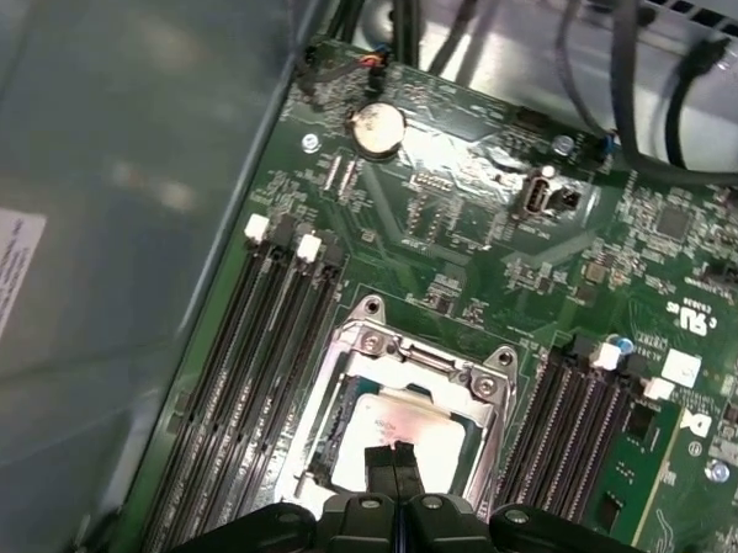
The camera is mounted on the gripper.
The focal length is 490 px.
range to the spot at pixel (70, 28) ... 82 mm
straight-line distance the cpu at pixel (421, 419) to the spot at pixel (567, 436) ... 57 mm
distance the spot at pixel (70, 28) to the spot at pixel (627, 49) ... 139 mm
